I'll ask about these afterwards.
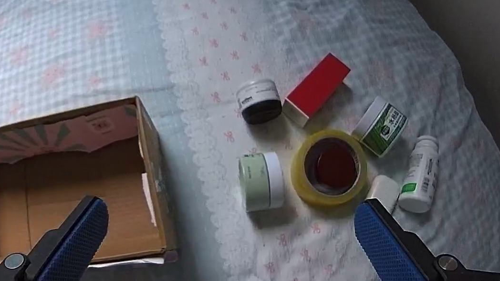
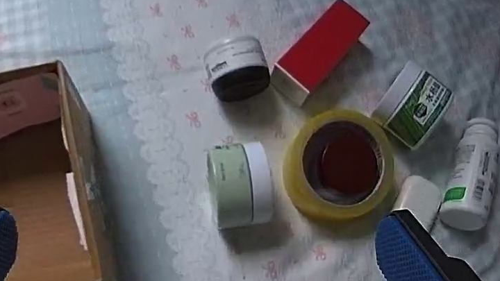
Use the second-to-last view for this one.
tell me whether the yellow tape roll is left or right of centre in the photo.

Right.

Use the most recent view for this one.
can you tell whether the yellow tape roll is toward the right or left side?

Right.

